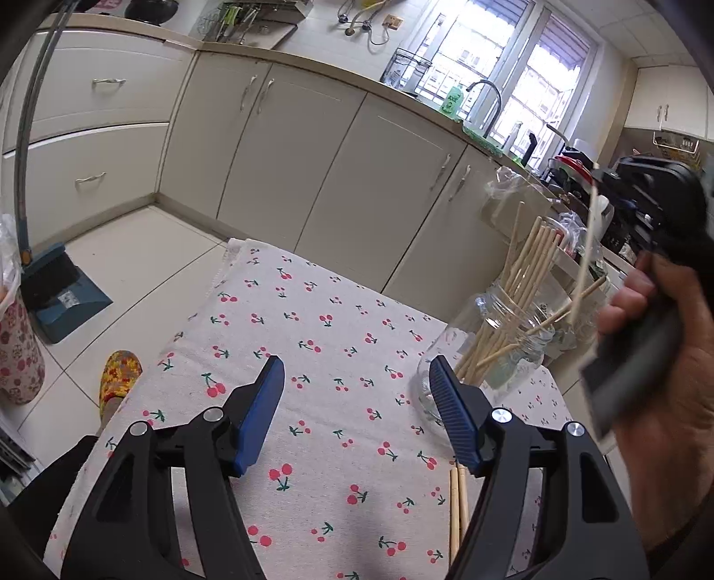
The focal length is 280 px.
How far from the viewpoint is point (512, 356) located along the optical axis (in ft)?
0.554

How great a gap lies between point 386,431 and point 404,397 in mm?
44

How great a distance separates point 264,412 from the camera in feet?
0.281

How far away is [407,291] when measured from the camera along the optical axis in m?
1.060

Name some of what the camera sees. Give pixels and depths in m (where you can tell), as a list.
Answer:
- glass jar [500,339]
- slipper [118,370]
- cherry-print tablecloth [313,357]: 0.211 m
- dustpan [63,290]

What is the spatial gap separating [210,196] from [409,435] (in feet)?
3.705

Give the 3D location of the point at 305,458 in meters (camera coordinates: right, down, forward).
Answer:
(-0.029, 0.099, 0.138)

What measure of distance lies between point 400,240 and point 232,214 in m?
0.671

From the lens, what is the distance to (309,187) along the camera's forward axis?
91.9cm

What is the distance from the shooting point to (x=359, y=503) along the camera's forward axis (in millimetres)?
127

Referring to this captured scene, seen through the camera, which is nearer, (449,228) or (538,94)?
(449,228)

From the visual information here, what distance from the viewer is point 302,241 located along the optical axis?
1026 mm

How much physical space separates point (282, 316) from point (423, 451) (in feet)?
0.525

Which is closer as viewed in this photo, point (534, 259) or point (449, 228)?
point (534, 259)

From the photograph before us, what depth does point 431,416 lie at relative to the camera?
21.5 cm

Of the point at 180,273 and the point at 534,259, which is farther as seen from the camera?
the point at 180,273

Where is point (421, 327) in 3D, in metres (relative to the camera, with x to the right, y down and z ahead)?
(0.081, 0.045, 0.327)

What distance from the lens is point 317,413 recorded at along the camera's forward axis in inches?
6.70
